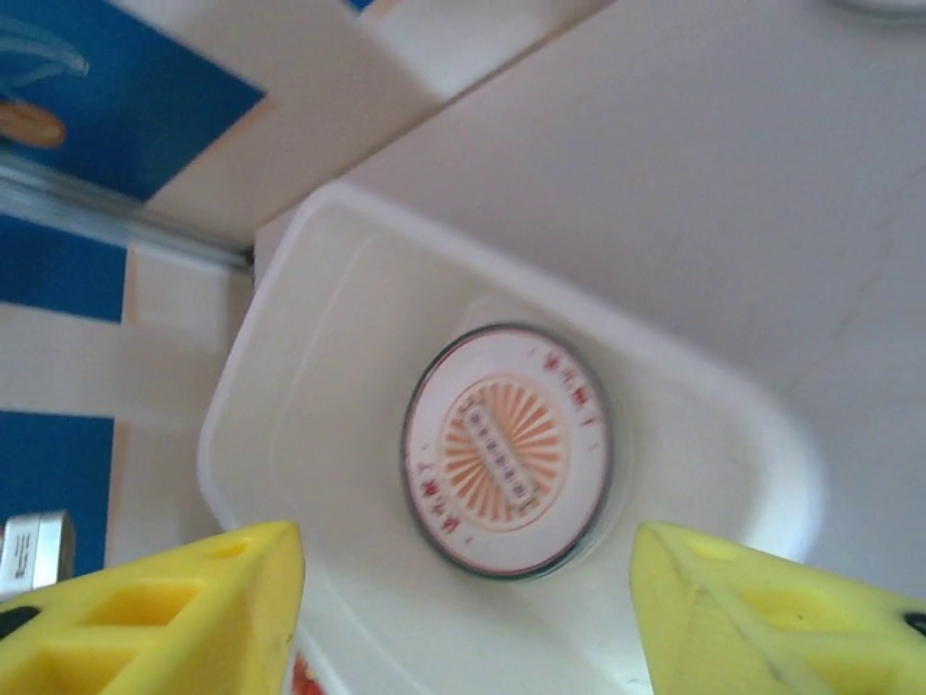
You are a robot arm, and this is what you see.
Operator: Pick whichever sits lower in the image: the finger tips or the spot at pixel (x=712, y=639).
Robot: the spot at pixel (x=712, y=639)
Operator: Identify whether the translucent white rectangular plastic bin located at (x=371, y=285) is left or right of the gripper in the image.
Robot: left
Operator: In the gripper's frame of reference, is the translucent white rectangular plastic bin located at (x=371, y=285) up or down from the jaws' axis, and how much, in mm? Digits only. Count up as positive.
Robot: -82
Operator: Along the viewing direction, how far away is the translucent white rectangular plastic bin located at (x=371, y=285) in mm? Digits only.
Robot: 436
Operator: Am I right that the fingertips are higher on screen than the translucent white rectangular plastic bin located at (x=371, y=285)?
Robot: no
